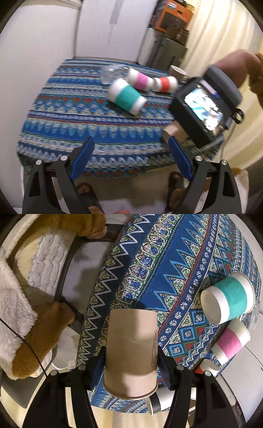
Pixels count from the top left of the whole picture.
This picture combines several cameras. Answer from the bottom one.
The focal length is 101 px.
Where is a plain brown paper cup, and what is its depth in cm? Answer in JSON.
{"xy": [131, 354], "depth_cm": 8.3}
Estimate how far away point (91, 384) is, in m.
0.06
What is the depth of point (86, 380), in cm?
6.3
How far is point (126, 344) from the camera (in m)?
0.08
